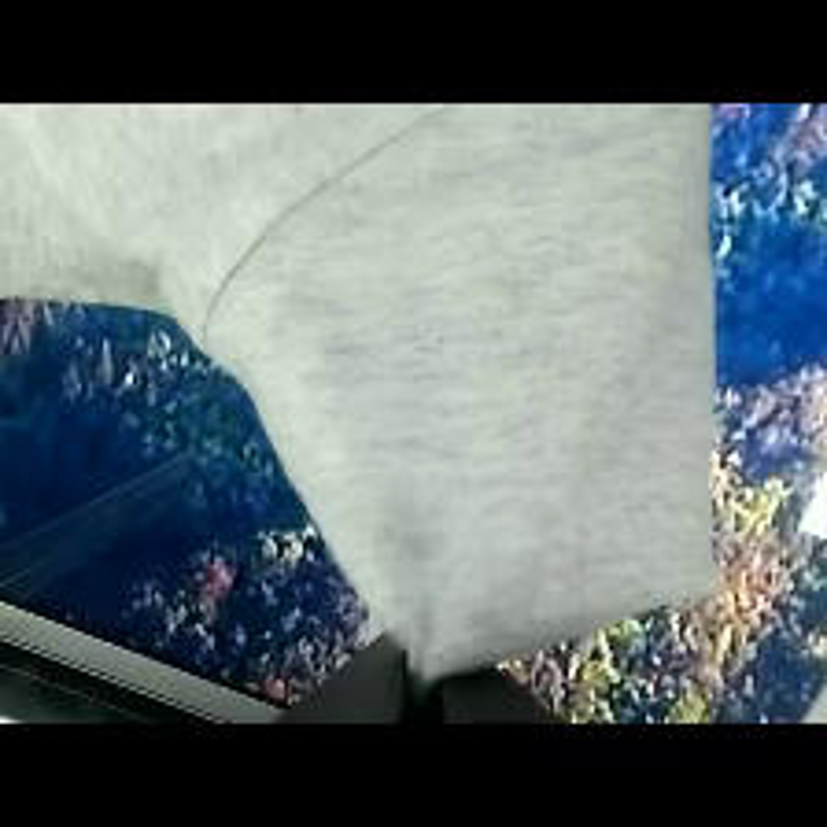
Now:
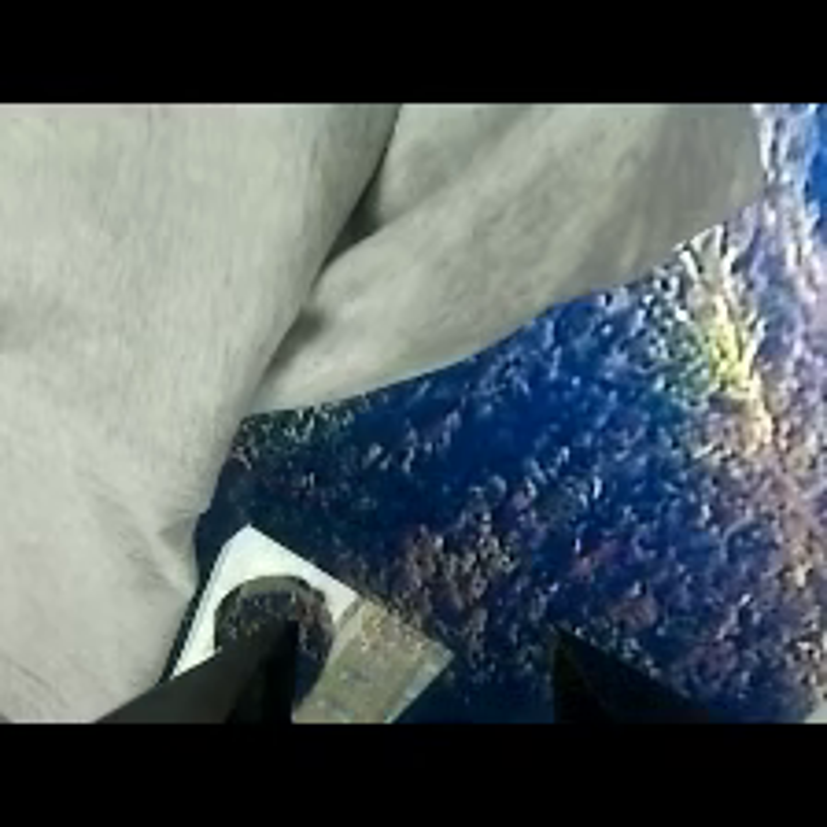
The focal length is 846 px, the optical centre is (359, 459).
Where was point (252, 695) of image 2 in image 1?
on the gripper
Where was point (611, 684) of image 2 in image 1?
on the gripper
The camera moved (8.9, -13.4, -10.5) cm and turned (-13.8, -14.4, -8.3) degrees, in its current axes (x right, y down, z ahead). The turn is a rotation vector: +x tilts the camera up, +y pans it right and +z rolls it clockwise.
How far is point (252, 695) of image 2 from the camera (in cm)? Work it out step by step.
Same point in image 1: it moves with the camera, so can't triangulate
Estimated depth ≈ 13.1 cm
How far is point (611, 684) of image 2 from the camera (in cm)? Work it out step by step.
Same point in image 1: it moves with the camera, so can't triangulate
Estimated depth ≈ 12.9 cm
